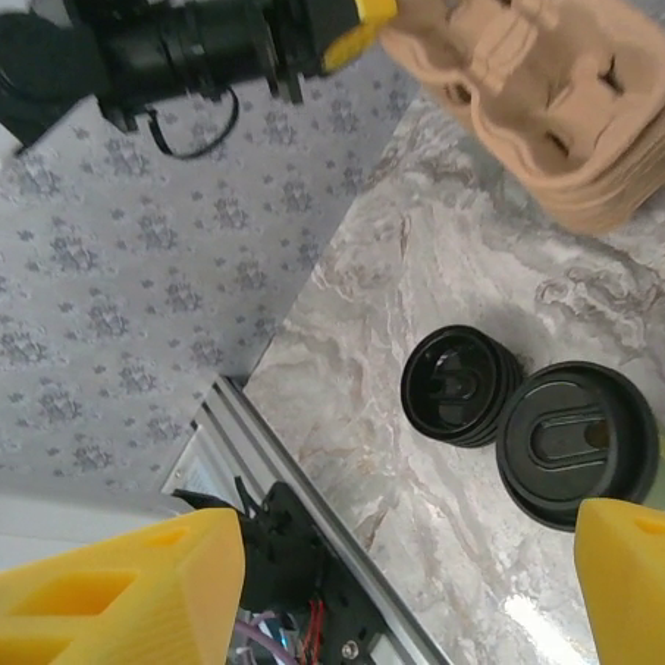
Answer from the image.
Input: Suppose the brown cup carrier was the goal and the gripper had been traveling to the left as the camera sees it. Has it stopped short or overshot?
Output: overshot
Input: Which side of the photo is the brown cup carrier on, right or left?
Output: right
